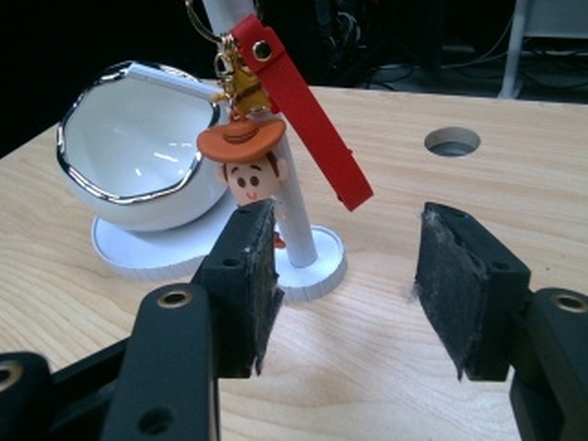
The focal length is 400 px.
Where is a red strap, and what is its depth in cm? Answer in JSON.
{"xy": [282, 79], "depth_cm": 17.3}
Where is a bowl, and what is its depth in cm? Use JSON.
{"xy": [138, 171], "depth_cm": 35.1}
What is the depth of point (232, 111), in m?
0.18
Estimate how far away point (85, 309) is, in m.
0.30
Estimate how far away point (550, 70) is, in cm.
166.1
